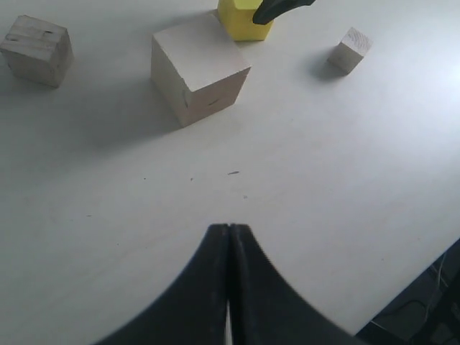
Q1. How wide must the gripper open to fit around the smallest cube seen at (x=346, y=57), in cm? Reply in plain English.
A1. It's about 3.8 centimeters across.

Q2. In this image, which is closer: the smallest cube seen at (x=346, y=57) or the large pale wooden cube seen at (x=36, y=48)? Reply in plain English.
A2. Closer: the large pale wooden cube

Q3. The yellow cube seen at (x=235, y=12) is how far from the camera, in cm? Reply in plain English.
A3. I'd estimate 44.8 centimeters.

